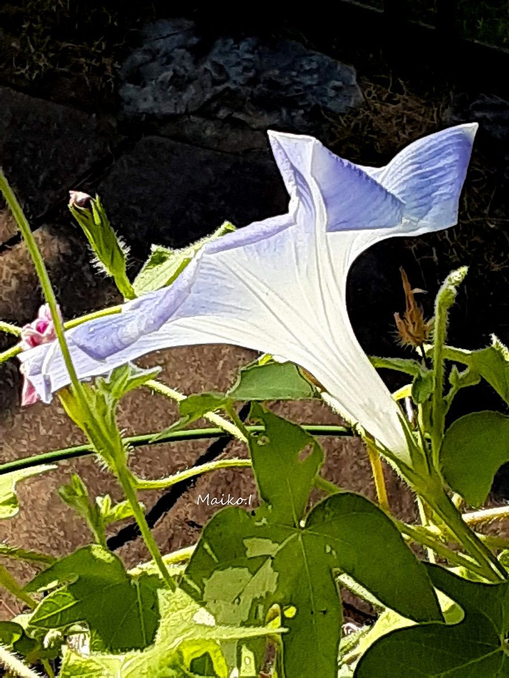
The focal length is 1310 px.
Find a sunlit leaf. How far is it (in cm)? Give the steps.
Location: (97, 596)
Edge pixels: (33, 579), (158, 618)
Size in the image = sqrt((158 - 33)^2 + (618 - 579)^2) = 131 px
True size: about 2.7 cm
Depth = focal length * true size / size in the image = 1310 * 2.7 / 131 = 27.0 cm
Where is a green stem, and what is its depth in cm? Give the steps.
Location: (439, 358)
Edge pixels: (435, 468), (453, 270)
Size in the image = sqrt((453 - 435)^2 + (468 - 270)^2) = 199 px
True size: about 4.0 cm
Depth = focal length * true size / size in the image = 1310 * 4.0 / 199 = 26.3 cm
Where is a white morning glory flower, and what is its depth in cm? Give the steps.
Location: (288, 277)
Edge pixels: (43, 399), (464, 178)
Size in the image = sqrt((464 - 43)^2 + (399 - 178)^2) = 475 px
True size: about 8.9 cm
Depth = focal length * true size / size in the image = 1310 * 8.9 / 475 = 24.5 cm
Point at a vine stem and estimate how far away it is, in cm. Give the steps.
Location: (142, 522)
Edge pixels: (116, 464), (172, 590)
Size in the image = sqrt((172 - 116)^2 + (590 - 464)^2) = 138 px
True size: about 2.7 cm
Depth = focal length * true size / size in the image = 1310 * 2.7 / 138 = 25.6 cm
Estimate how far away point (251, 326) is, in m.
0.25
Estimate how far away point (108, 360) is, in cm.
23.8
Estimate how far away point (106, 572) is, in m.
0.28
